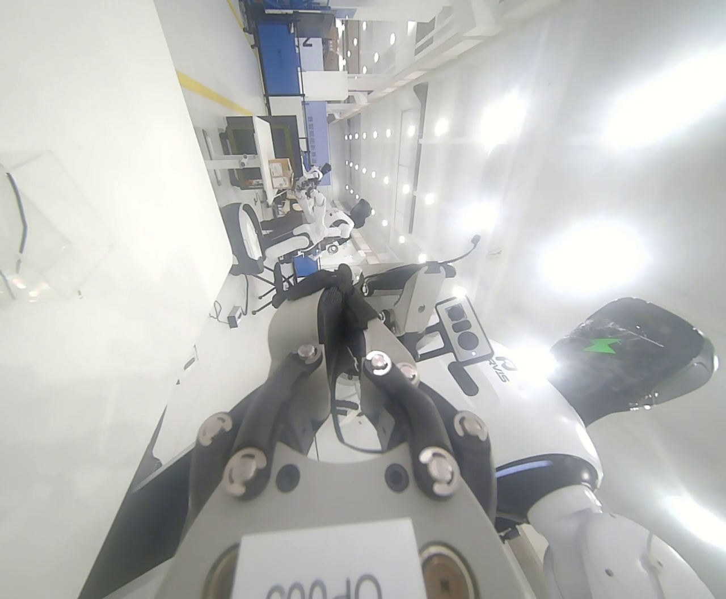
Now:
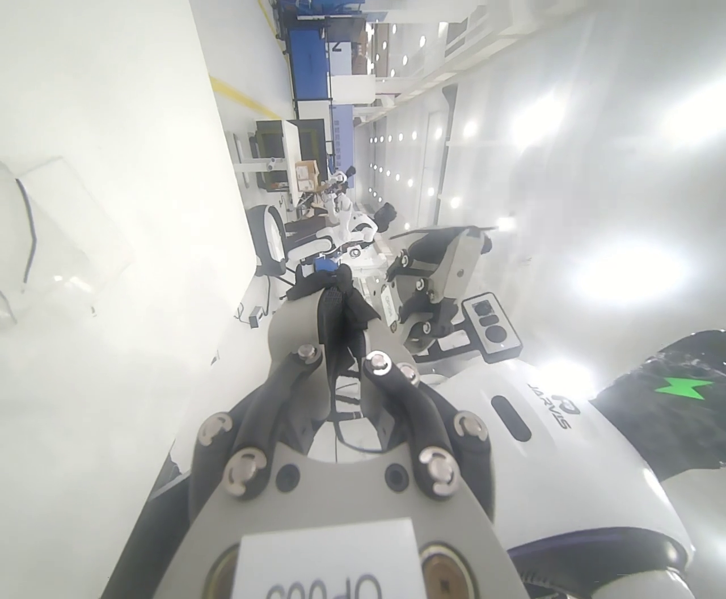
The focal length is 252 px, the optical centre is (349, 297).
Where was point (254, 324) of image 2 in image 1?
[233, 324]
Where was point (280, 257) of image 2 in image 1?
[257, 256]
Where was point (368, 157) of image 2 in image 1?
[344, 155]
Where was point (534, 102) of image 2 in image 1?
[498, 101]
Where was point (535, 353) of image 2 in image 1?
[504, 336]
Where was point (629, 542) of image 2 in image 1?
[552, 466]
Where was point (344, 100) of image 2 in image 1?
[317, 96]
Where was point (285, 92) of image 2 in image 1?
[255, 88]
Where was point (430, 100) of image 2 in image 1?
[402, 98]
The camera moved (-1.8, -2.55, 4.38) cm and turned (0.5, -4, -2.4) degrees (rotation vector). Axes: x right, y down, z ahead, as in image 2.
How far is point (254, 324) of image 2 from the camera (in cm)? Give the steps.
Match in image 1: (233, 324)
Lens distortion: small
Corrected for the turn = (233, 324) rotated by (-0.5, 4, 2.4) degrees = (253, 321)
Disparity in y = 321 - 324 = -3 px, too small to triangulate
Depth by eye ≈ 262.1 cm
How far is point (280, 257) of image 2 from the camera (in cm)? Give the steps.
Match in image 1: (257, 256)
Lens distortion: small
Corrected for the turn = (257, 256) rotated by (-0.5, 4, 2.4) degrees = (278, 256)
Disparity in x = 278 - 280 = -2 px, too small to triangulate
Depth by eye ≈ 286.7 cm
